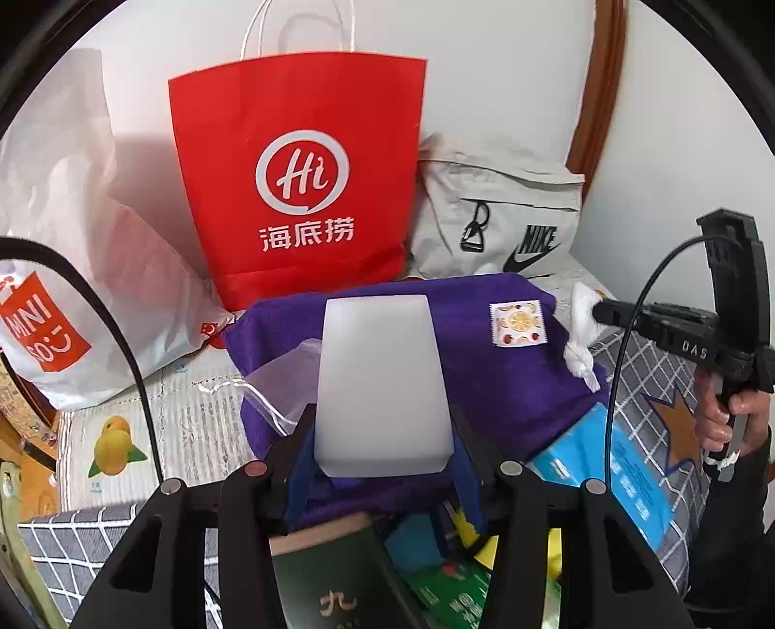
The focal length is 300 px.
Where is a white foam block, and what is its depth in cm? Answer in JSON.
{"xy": [383, 411], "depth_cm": 10.6}
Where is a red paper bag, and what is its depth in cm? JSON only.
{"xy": [297, 151], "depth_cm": 21.5}
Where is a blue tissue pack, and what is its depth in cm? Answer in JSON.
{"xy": [571, 459], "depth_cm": 18.2}
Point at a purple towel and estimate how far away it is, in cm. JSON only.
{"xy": [518, 396], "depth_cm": 27.8}
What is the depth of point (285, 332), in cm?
28.6
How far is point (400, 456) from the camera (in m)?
0.098
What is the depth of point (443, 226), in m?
0.337
